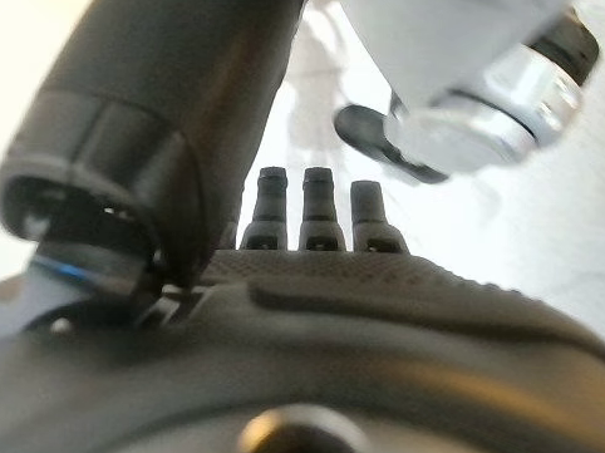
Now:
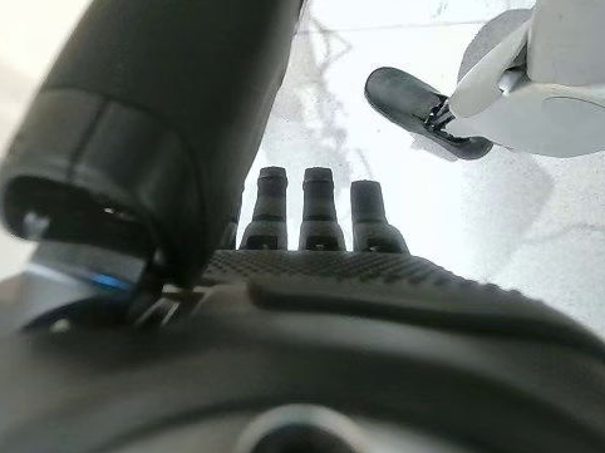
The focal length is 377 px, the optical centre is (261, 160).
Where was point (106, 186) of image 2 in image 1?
on the gripper
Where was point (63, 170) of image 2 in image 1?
on the gripper
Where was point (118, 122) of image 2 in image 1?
on the gripper
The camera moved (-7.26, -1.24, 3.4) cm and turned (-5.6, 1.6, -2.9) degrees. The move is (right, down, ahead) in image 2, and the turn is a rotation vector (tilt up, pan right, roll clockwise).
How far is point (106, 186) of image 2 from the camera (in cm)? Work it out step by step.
In image 1: it moves with the camera, so can't triangulate
Estimated depth ≈ 5.0 cm
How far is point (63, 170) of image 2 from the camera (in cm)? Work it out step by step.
In image 1: it moves with the camera, so can't triangulate
Estimated depth ≈ 5.0 cm
